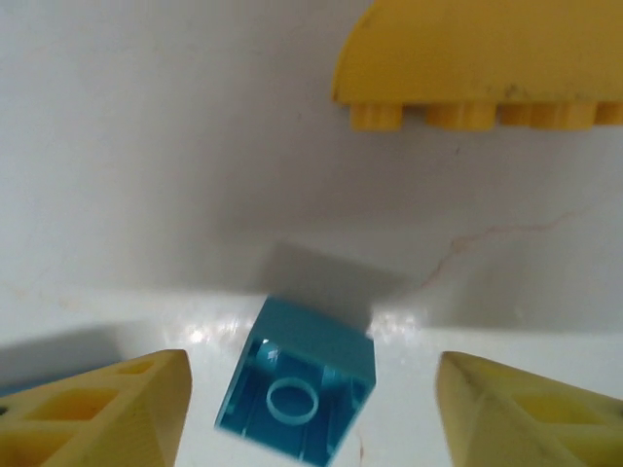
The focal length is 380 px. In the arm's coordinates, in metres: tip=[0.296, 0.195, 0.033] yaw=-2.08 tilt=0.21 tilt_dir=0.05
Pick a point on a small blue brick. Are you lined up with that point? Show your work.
Small blue brick: at (298, 389)
Going straight down, the gripper lands at: (315, 367)
Error right in the image ≈ -0.005 m
Error up in the image ≈ -0.008 m
Image right, in the arm's axes = (cos(yaw), sin(yaw)) = (cos(-2.08), sin(-2.08)) = (-0.487, -0.873)
Image up, in the arm's axes = (-sin(yaw), cos(yaw)) = (0.873, -0.487)
Move = error right * image right + error up * image up = -0.005 * (-0.487, -0.873) + (-0.008) * (0.873, -0.487) = (-0.005, 0.008) m
Target = tip + move = (0.296, 0.195) + (-0.005, 0.008) = (0.291, 0.203) m
Length of the move = sqrt((-0.005)^2 + 0.008^2) = 0.009 m
Lined up (within 0.02 m)? 0.009 < 0.02, so yes
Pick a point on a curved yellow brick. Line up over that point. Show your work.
Curved yellow brick: at (477, 58)
Going straight down, the gripper lands at: (315, 367)
Error right in the image ≈ 0.026 m
Error up in the image ≈ 0.068 m
Image right, in the arm's axes = (cos(yaw), sin(yaw)) = (cos(-2.08), sin(-2.08)) = (-0.487, -0.873)
Image up, in the arm's axes = (-sin(yaw), cos(yaw)) = (0.873, -0.487)
Move = error right * image right + error up * image up = 0.026 * (-0.487, -0.873) + 0.068 * (0.873, -0.487) = (0.047, -0.056) m
Target = tip + move = (0.296, 0.195) + (0.047, -0.056) = (0.343, 0.139) m
Length of the move = sqrt(0.047^2 + (-0.056)^2) = 0.073 m
Lined up already (within 0.02 m)? 0.073 >= 0.02, so no
